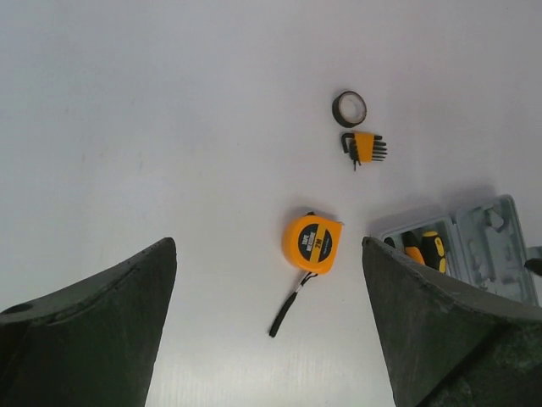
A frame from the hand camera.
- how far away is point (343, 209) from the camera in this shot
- It's 15.2 inches away.
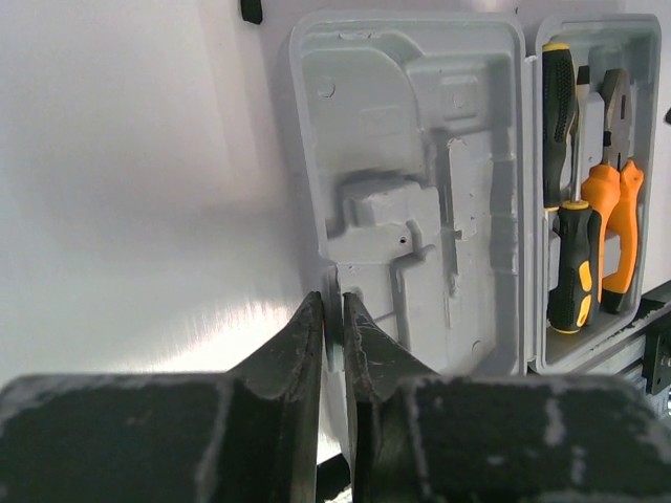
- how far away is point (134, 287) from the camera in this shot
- It's 5.7 inches away.
